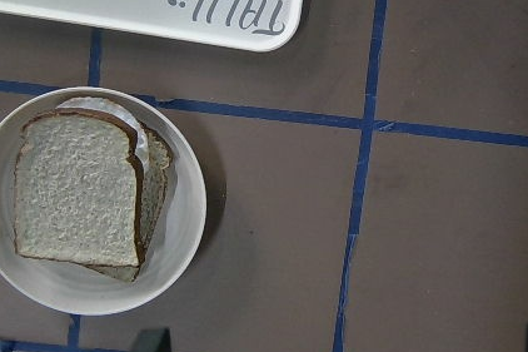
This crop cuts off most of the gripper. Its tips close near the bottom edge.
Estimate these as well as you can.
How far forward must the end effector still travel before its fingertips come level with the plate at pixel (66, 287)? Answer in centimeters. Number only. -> 34.2
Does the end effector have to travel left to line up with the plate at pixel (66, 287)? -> Yes.
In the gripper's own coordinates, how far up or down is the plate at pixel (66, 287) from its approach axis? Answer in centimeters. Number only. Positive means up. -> -12.2
